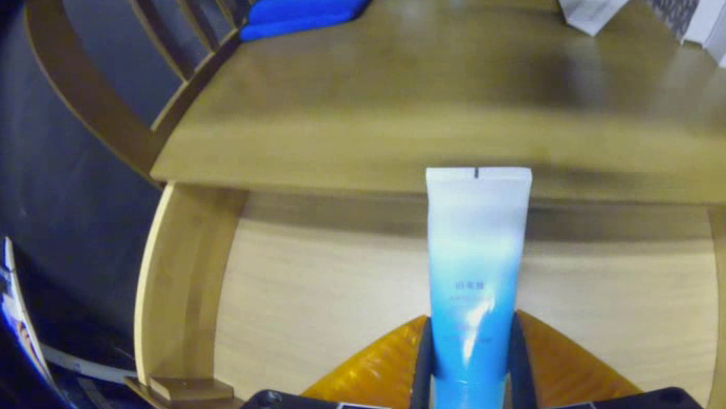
Compare the depth of the folded blue cloth seen at [311, 5] and the wooden countertop seen at [478, 97]; which is closer to the camera? Answer: The closer one is the wooden countertop.
At what distance from the camera does the white-to-blue squeeze tube seen at [474, 285] appear, in cm? Answer: 11.2 cm or so.
Would you say the point at [239, 362] is behind the point at [361, 166], depth-wise, from the camera's view? Yes or no? Answer: Yes.
Less than 10 cm between the lens and the point at [579, 70]? Yes or no? Answer: No.
What's the z-distance of the point at [267, 268] from the camera, in cm? Answer: Somewhere near 31.2 cm.
